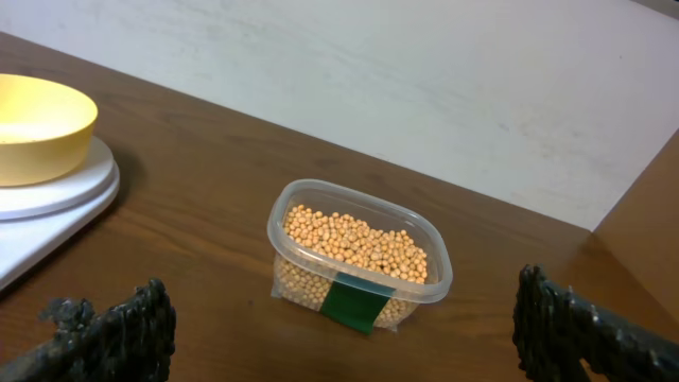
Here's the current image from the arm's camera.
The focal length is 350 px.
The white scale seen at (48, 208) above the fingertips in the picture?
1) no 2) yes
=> 2)
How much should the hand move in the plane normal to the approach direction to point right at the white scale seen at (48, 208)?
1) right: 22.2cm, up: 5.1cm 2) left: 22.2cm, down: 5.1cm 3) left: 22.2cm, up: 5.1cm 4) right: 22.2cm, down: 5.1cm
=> 2)
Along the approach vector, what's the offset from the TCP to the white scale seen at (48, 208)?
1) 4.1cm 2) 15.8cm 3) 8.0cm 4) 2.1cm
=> 2)
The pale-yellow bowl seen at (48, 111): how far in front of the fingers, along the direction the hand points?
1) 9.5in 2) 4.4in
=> 1)
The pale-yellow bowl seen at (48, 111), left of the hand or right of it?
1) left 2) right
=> 1)
